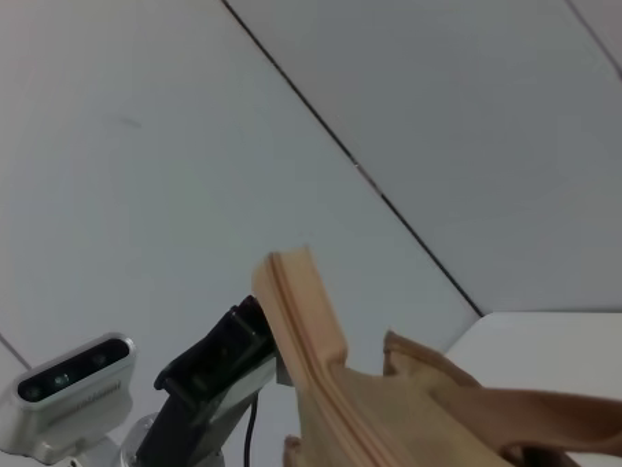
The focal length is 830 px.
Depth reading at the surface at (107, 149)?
The camera is 85.2cm from the surface at (107, 149).
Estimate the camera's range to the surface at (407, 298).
Looks like 96.3cm.
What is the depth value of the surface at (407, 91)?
About 78.3cm from the camera.
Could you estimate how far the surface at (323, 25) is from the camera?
The camera is 81.1cm from the surface at (323, 25).
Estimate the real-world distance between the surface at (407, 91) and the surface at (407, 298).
Roughly 27.6cm in a straight line.
